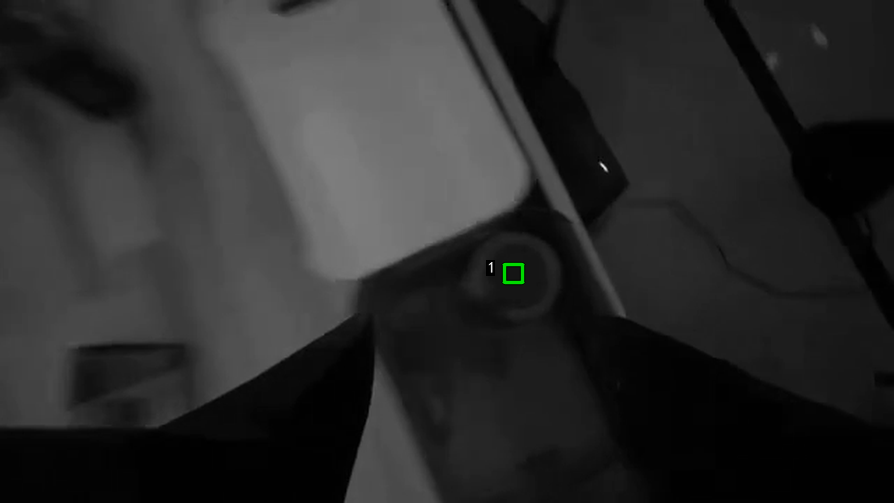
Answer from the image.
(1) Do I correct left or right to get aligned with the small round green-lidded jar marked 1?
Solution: Right
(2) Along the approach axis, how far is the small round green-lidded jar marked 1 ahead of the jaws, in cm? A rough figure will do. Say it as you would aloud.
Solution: Twelve centimetres
